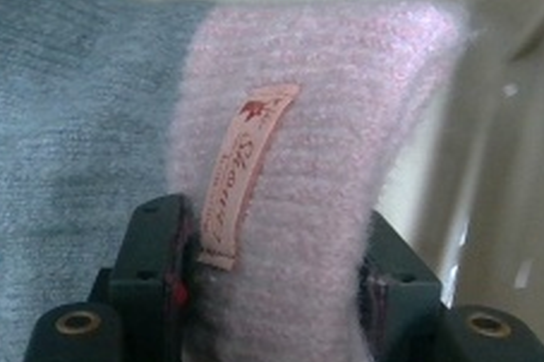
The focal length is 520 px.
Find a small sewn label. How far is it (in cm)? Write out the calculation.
Position in the image: (257, 118)
Edges: (206, 261), (272, 86)
Size in pixels = sqrt((272 - 206)^2 + (261 - 86)^2) = 187 px
Real size ≈ 3.4 cm
Distance from the camera = focal length * real size / size in pixels = 520 * 3.4 / 187 = 9.5 cm
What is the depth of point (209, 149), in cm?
10.2
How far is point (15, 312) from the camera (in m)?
0.115
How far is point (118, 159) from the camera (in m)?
0.121
